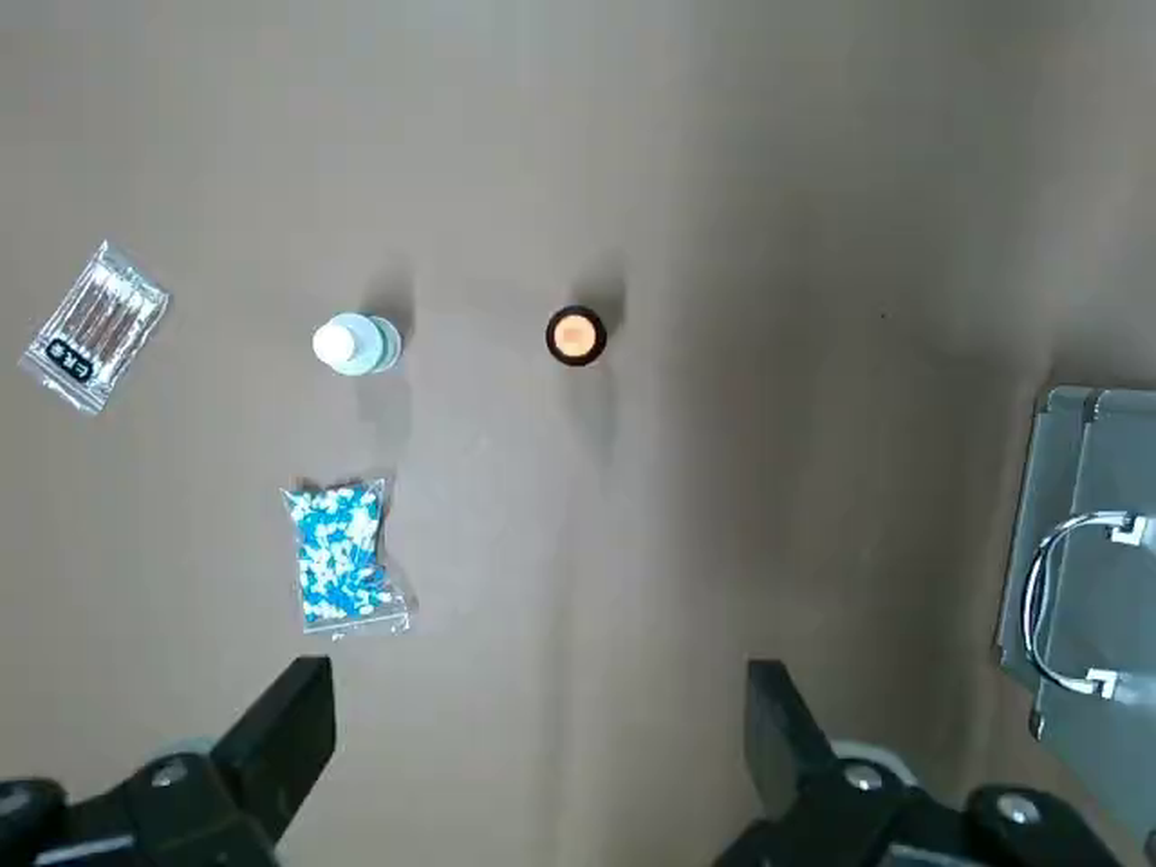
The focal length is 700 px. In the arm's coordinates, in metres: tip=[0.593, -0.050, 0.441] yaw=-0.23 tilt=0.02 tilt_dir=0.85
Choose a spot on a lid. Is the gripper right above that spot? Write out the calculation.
Lid: at (1084, 596)
Where the gripper would land: (575, 445)
Offset right in the image ≈ 0.333 m
Offset up in the image ≈ -0.082 m
Image right, in the arm's axes = (cos(yaw), sin(yaw)) = (cos(-0.23), sin(-0.23)) = (0.974, -0.228)
Image up, in the arm's axes = (-sin(yaw), cos(yaw)) = (0.228, 0.974)
Move = offset right × image right + offset up × image up = 0.333 × (0.974, -0.228) + (-0.082) × (0.228, 0.974) = (0.306, -0.156) m
Goal = tip + move = (0.593, -0.050) + (0.306, -0.156) = (0.899, -0.206) m
Length of the move = √(0.306² + (-0.156)²) = 0.343 m
Lined up (within 0.02 m)? 0.343 ≥ 0.02, so no
